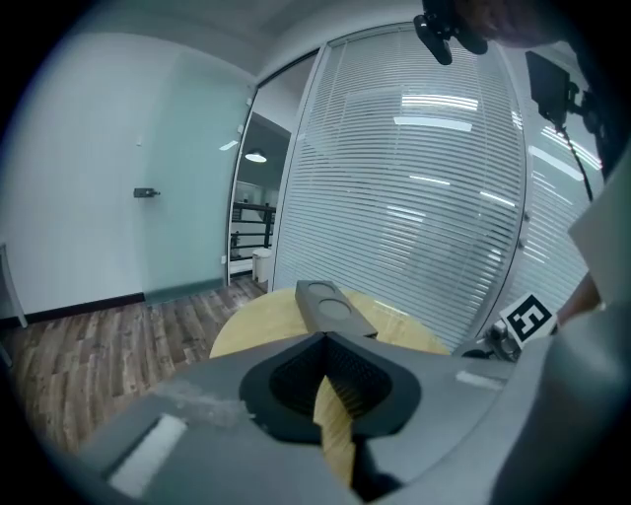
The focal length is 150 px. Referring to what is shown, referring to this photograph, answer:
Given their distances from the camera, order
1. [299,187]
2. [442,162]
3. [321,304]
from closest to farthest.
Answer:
[321,304] → [442,162] → [299,187]

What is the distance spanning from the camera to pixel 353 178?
58.7 cm

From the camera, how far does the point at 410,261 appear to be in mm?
493

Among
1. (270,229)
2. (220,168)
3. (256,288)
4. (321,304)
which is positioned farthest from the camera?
(270,229)

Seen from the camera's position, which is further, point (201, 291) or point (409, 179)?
point (201, 291)

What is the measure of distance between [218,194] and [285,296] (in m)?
1.30

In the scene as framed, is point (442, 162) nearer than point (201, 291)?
Yes

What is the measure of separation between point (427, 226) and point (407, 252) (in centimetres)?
11.6

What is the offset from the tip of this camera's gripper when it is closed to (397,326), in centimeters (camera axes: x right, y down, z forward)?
(23.2, 16.7, 28.0)

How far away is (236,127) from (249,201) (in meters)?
0.89

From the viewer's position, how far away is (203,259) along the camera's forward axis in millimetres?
1255

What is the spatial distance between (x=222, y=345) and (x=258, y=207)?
5.897 feet

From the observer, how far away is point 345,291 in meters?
0.54

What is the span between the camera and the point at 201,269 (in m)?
1.26

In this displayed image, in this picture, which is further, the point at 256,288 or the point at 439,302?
the point at 256,288

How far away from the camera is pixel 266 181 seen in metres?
1.98

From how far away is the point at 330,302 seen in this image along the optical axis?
1.157 feet

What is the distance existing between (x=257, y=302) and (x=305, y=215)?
19.54 inches

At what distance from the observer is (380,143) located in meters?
0.50

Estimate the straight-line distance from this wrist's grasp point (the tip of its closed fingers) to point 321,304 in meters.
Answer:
0.24

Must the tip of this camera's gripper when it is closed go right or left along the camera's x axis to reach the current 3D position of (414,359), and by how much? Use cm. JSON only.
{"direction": "right", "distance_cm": 4.4}

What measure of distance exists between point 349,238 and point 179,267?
149.3cm

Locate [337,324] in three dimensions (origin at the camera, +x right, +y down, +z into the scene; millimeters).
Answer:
(39, 141, 276)

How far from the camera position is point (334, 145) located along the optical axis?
614 millimetres

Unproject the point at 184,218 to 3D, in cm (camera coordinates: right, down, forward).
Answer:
(-114.8, -30.5, 101.8)

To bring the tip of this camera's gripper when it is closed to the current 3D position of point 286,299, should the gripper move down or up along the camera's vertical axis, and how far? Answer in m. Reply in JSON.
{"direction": "down", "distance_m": 0.084}

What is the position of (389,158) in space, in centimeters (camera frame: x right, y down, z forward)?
(28.3, -37.5, 49.3)
